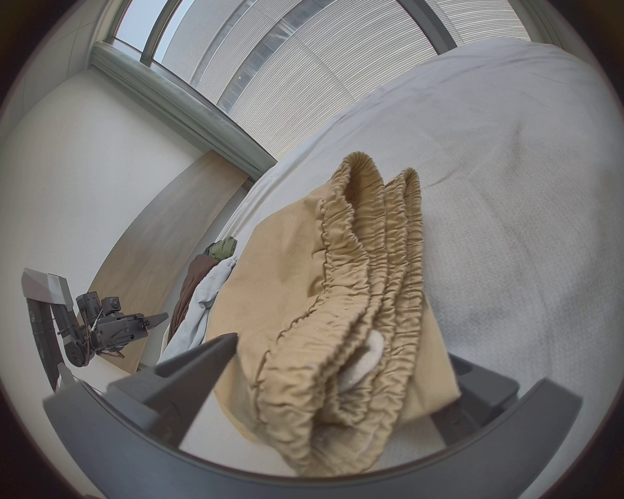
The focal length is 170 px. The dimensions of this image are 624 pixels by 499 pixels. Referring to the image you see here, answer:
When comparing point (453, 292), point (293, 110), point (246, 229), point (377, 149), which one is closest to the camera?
point (453, 292)

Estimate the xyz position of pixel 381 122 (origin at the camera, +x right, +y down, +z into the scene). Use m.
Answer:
(0.131, -0.238, 0.252)

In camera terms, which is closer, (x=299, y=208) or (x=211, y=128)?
(x=299, y=208)

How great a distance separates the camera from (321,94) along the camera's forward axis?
2.564 ft

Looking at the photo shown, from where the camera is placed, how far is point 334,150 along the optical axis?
0.332 meters

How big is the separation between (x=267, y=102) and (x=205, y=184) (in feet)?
2.288

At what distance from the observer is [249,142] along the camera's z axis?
41.89 inches

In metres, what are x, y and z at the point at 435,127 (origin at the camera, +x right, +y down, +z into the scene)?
(0.141, -0.139, 0.136)

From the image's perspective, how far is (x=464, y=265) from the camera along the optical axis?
2.68 inches

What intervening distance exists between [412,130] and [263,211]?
0.395 m

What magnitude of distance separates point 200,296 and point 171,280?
615 mm

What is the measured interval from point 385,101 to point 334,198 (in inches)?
18.15

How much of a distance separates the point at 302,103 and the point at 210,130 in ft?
2.211

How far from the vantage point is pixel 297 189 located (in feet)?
1.142

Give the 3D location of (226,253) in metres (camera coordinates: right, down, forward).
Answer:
(-0.239, 0.010, 0.443)

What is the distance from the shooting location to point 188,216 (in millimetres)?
876

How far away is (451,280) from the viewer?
7.0cm

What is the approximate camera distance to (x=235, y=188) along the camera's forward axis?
1.161 metres

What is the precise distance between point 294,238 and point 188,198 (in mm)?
1119

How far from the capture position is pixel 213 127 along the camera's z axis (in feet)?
3.011

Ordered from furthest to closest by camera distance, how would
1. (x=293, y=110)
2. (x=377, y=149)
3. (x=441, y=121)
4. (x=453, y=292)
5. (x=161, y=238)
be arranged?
(x=293, y=110) > (x=161, y=238) > (x=377, y=149) > (x=441, y=121) > (x=453, y=292)

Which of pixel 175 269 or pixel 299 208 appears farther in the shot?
pixel 175 269

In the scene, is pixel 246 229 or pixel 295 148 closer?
pixel 246 229
